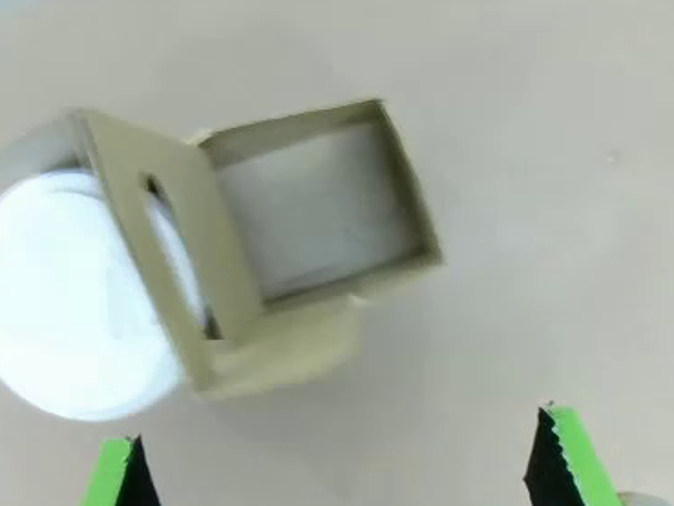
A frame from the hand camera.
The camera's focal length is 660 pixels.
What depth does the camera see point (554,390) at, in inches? 15.0 in
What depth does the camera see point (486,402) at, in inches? 15.1 in
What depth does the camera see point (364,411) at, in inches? 15.2 in
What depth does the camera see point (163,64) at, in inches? 15.1 in
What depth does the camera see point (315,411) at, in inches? 15.2 in
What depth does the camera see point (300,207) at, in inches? 15.1 in
